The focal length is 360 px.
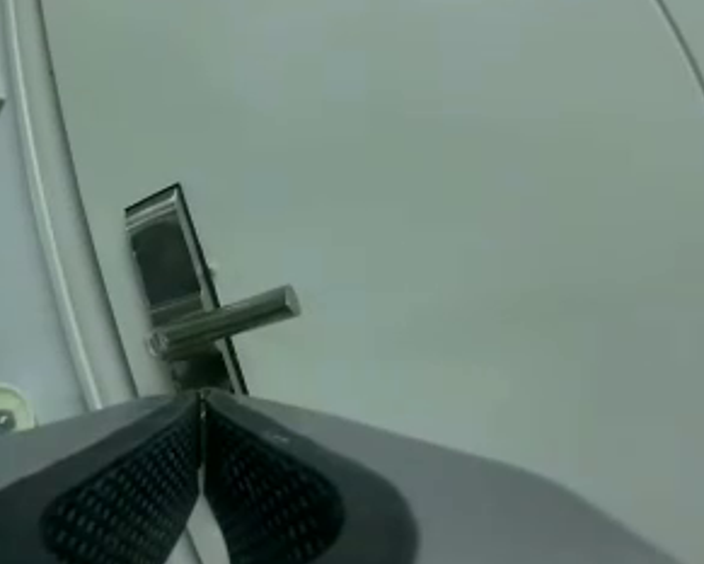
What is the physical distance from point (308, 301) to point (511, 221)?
0.526ft

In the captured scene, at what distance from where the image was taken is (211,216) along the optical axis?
0.294 meters

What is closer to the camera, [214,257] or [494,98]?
[494,98]

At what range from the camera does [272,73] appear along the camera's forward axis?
26.7cm

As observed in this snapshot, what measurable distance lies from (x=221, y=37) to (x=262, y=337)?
26.8cm

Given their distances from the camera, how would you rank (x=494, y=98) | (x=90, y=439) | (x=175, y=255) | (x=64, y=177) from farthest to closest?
1. (x=64, y=177)
2. (x=175, y=255)
3. (x=494, y=98)
4. (x=90, y=439)

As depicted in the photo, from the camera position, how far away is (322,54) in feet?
0.855

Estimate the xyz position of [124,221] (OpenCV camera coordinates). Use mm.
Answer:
(-216, -54, 305)

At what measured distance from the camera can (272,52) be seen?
0.264 m

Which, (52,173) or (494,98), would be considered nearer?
(494,98)

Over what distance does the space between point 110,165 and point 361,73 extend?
0.847 ft

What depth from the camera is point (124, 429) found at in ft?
0.262

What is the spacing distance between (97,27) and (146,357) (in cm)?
37.1

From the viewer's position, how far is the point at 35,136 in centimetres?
32.9

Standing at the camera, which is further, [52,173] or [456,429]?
[52,173]

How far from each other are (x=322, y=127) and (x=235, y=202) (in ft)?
0.310

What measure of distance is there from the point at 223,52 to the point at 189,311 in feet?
0.770

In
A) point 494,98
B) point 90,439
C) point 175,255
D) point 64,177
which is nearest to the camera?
point 90,439

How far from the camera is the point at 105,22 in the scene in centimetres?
27.0

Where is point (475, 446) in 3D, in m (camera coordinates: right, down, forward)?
(0.101, 0.128, 0.301)

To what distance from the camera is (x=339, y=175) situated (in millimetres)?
277

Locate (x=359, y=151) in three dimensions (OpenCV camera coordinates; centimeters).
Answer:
(0.9, -9.7, 27.3)

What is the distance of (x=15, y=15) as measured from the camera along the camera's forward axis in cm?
29.5
